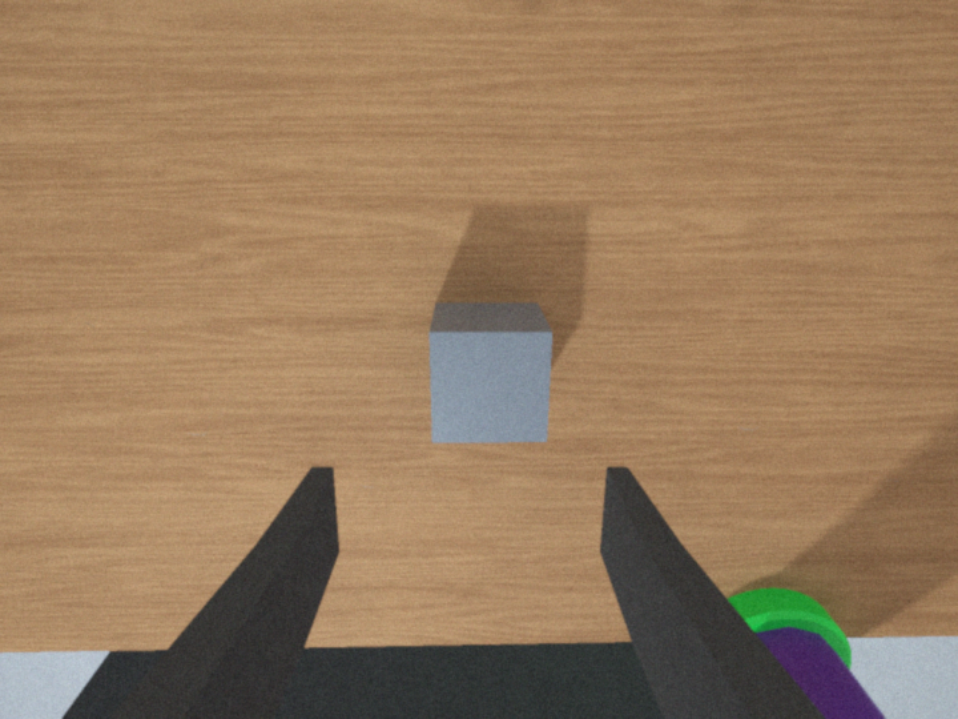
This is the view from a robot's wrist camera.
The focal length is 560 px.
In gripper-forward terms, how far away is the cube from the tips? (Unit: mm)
About 95 mm.
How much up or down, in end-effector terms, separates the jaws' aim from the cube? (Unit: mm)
Up 4 mm.
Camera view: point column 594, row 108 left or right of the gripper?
Right.
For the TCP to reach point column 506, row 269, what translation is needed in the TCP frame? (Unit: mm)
Right 16 mm, then up 38 mm, then forward 142 mm.
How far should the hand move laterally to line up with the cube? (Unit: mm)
Right 8 mm.
